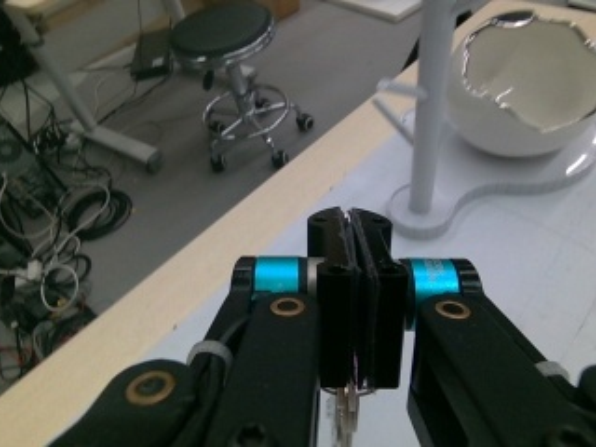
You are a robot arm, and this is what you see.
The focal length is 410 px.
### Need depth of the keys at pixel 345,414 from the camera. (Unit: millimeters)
91mm.

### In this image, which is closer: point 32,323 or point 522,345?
Point 522,345.

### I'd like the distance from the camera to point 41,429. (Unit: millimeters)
317mm.

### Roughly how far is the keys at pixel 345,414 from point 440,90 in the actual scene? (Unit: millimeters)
233mm.

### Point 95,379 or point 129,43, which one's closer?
Point 95,379.

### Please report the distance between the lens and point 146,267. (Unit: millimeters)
1240mm.

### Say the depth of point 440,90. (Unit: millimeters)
265mm.

